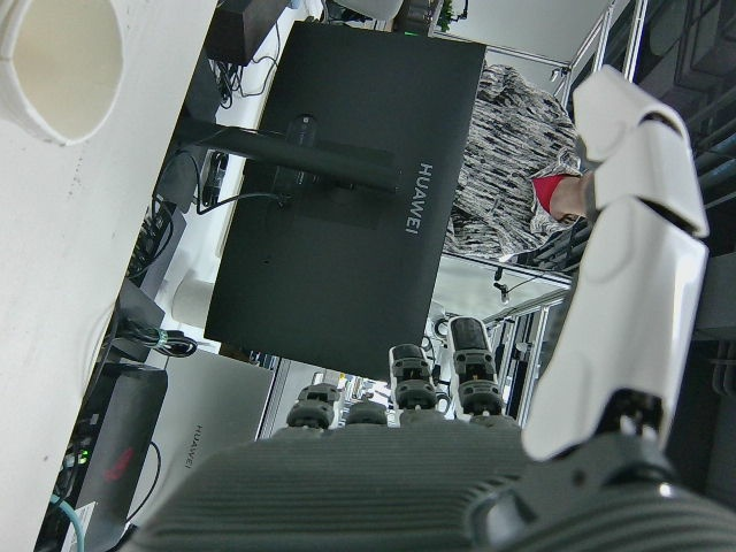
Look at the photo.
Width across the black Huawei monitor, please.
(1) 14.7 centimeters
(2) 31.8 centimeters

2

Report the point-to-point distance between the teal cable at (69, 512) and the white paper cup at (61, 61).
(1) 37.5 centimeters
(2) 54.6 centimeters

2

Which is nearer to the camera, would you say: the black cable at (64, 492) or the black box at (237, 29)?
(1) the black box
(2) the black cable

2

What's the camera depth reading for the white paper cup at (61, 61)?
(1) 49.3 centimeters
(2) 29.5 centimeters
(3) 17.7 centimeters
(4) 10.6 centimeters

2

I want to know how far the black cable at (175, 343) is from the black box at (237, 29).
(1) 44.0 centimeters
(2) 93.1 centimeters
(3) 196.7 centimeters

1

